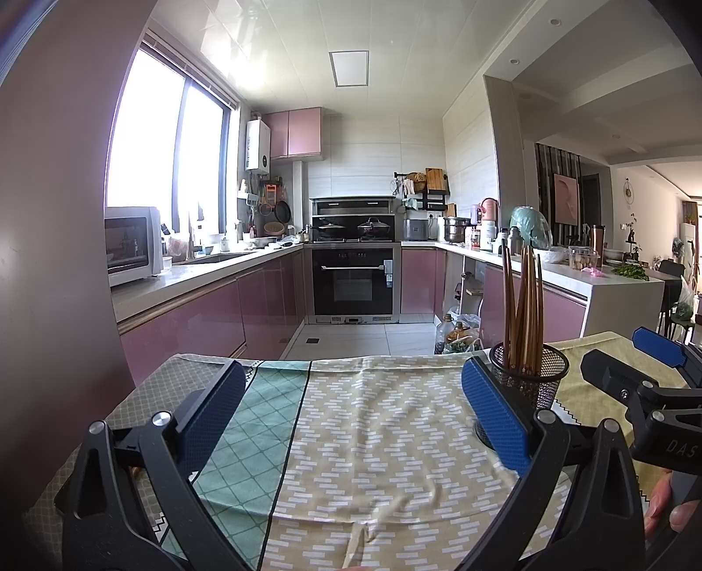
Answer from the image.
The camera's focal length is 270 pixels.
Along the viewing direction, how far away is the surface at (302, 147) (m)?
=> 2.581
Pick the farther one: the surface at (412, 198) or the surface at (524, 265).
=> surface at (412, 198)
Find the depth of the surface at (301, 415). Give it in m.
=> 0.297
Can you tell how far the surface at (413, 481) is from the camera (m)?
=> 0.196
